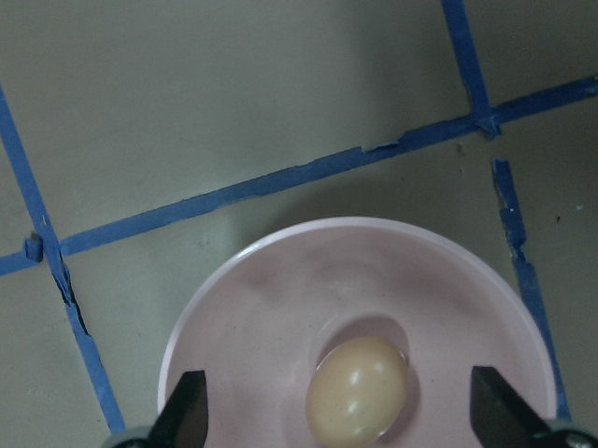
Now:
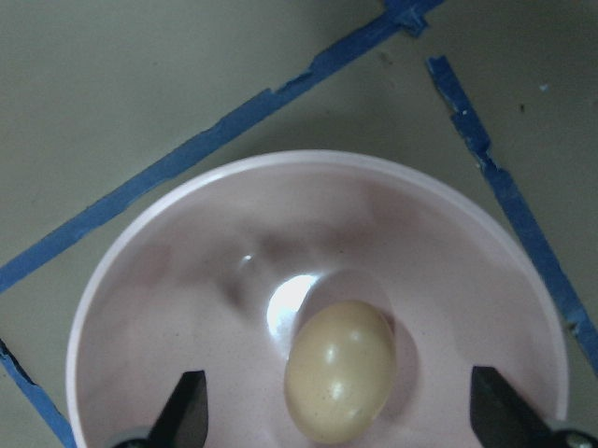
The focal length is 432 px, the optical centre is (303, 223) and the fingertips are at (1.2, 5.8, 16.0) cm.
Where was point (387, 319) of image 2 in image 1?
[405, 360]
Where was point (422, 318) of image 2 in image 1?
[434, 368]
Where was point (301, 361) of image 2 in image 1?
[329, 374]
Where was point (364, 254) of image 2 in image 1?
[401, 303]
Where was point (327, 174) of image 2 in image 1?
[396, 238]
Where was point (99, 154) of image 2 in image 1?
[205, 160]
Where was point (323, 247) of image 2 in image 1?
[368, 289]
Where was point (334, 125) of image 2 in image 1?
[404, 190]
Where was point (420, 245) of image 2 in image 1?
[451, 309]
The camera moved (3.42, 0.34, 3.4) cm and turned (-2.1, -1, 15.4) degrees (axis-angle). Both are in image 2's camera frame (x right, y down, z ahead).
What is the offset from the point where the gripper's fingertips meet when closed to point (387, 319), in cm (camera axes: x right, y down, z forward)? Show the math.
Same point in image 1: (405, 360)
Lens distortion: small
Corrected for the turn = (405, 360) rotated by (2.1, 1, -15.4) degrees = (442, 311)
Shift in x = 442 − 387 = 55 px
Pixels from centre = 442 − 303 = 139 px
Depth = (focal length × move right − pixels from centre × move ahead) ÷ shift = (432 × 3.42 − 139 × 3.4) ÷ 55 = (1477.44 − 472.6) ÷ 55 = 1004.84 ÷ 55 = 18.3 cm
Right of the camera = (x − centre x) × depth ÷ focal length = (387 − 303) × 18.3 ÷ 432 = 3.6 cm
Down from the camera = (y − centre y) × depth ÷ focal length = (319 − 223) × 18.3 ÷ 432 = 4.1 cm
From the fingertips = (right, down, depth) − fingertips = (3.6, 4.1, 18.3) − (1.2, 5.8, 16.0) = (2.4, -1.7, 2.3) cm
Between the fingers? no
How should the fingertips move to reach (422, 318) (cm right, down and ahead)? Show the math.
Same point in image 1: (434, 368)
Lens distortion: small
Corrected for the turn = (434, 368) rotated by (2.1, 1, -15.4) degrees = (473, 311)
Shift in x = 473 − 422 = 51 px
Pixels from centre = 473 − 303 = 170 px
Depth = (focal length × move right − pixels from centre × move ahead) ÷ shift = (432 × 3.42 − 170 × 3.4) ÷ 51 = (1477.44 − 578) ÷ 51 = 899.44 ÷ 51 = 17.6 cm
Right of the camera = (x − centre x) × depth ÷ focal length = (422 − 303) × 17.6 ÷ 432 = 4.8 cm
Down from the camera = (y − centre y) × depth ÷ focal length = (318 − 223) × 17.6 ÷ 432 = 3.9 cm
From the fingertips = (right, down, depth) − fingertips = (4.8, 3.9, 17.6) − (1.2, 5.8, 16.0) = (3.6, -1.9, 1.6) cm
Between the fingers? no
